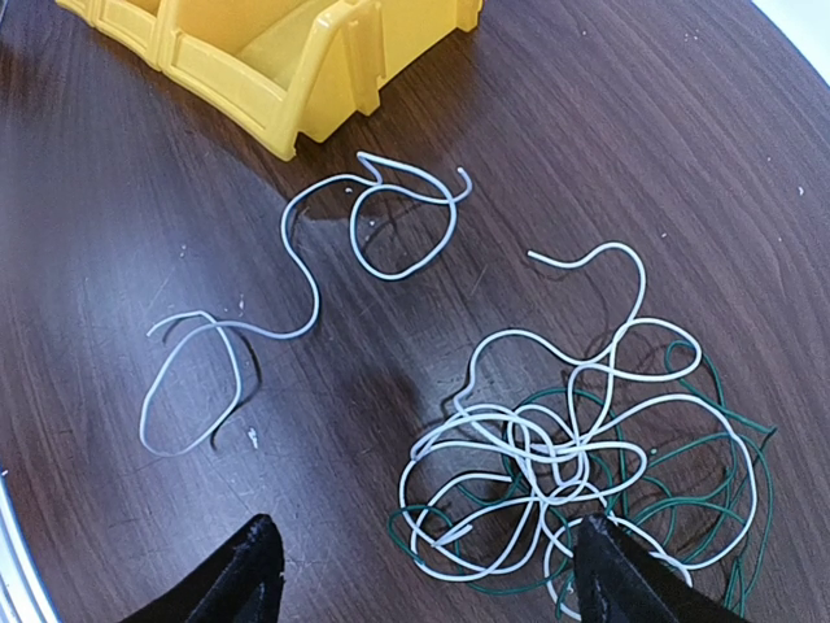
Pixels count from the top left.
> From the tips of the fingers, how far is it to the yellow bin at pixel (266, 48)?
Measured from the fingertips, the yellow bin at pixel (266, 48) is 273 mm away.
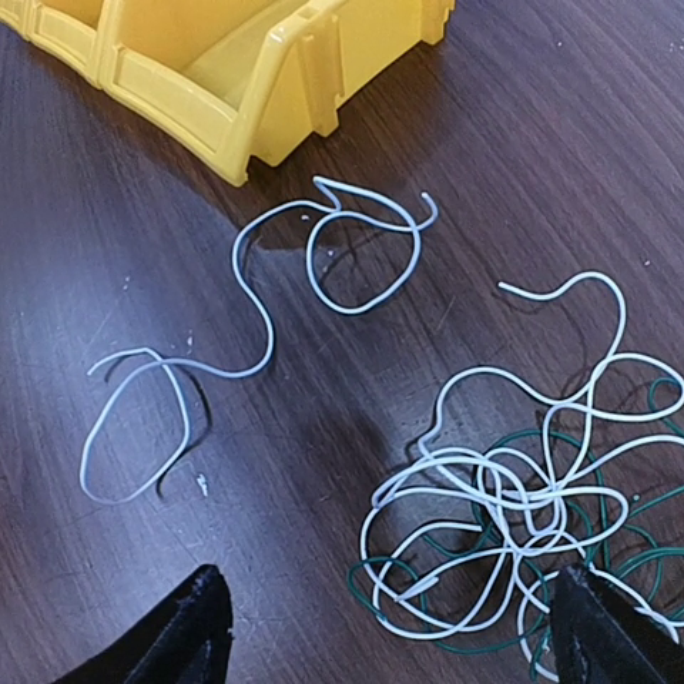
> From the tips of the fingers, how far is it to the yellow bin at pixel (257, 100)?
Measured from the fingertips, the yellow bin at pixel (257, 100) is 167 mm away.
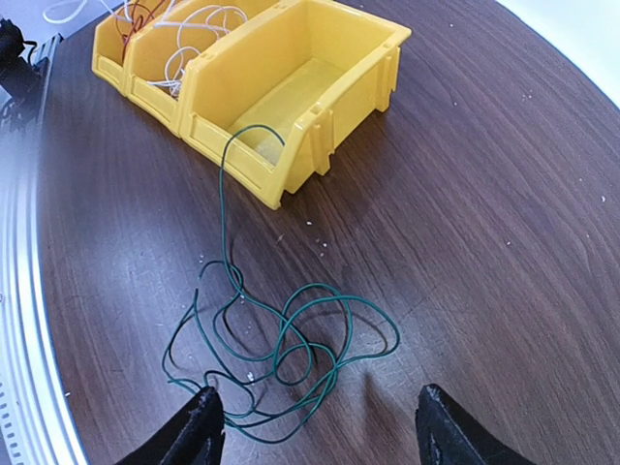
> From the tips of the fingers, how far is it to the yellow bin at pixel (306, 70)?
Measured from the fingertips, the yellow bin at pixel (306, 70) is 320 mm away.
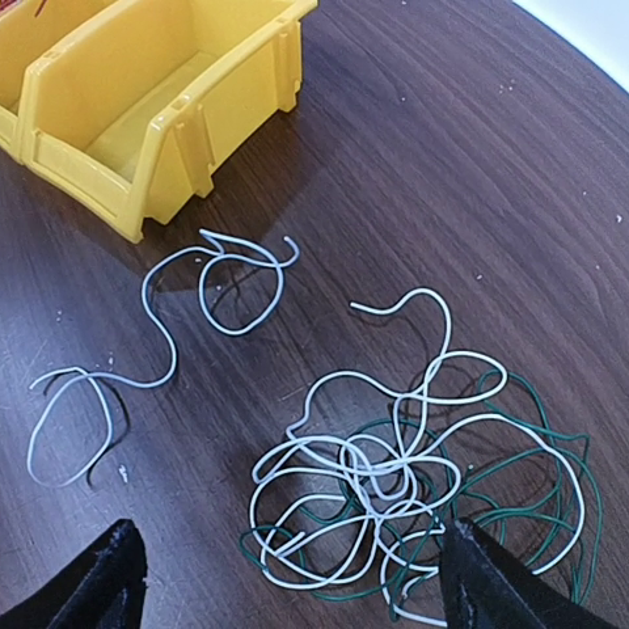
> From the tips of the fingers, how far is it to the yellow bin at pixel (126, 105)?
Measured from the fingertips, the yellow bin at pixel (126, 105) is 304 mm away.
